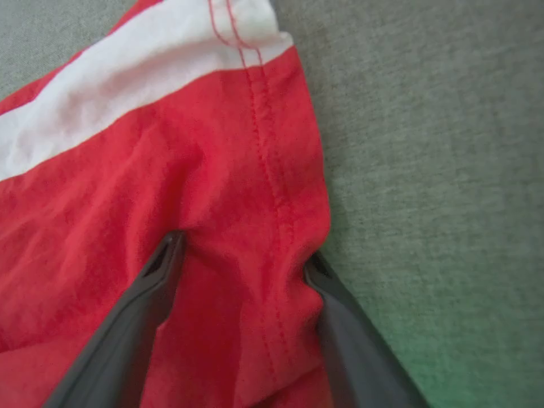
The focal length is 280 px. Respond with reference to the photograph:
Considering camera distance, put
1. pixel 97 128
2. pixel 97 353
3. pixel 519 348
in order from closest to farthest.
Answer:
pixel 97 353, pixel 519 348, pixel 97 128

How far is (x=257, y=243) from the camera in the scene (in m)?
0.091

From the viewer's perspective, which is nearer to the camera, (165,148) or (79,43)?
(165,148)

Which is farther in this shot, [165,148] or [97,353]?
[165,148]

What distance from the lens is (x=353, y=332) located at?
6.8 centimetres

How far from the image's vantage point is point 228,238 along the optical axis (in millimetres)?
93

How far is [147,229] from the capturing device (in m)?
0.097

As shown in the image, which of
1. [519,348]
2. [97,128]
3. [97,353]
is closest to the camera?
[97,353]

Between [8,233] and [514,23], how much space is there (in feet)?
0.690

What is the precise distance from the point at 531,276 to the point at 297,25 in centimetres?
10.3

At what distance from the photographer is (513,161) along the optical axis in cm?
8.0

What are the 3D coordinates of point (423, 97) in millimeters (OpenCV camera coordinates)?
(44, -31, 87)

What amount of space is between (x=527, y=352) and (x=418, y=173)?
55mm

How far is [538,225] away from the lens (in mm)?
78

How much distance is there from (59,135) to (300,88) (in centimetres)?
10.8

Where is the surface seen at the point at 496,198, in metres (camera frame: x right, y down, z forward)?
(0.060, -0.001, 0.081)

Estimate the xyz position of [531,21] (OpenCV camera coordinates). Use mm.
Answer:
(73, -51, 82)

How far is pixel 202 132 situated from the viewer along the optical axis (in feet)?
0.314

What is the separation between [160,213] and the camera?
0.320 feet

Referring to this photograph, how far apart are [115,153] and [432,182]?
0.112 meters

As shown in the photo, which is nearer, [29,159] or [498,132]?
[498,132]

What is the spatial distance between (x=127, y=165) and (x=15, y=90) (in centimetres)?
11.3

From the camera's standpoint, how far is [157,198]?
9.7 centimetres
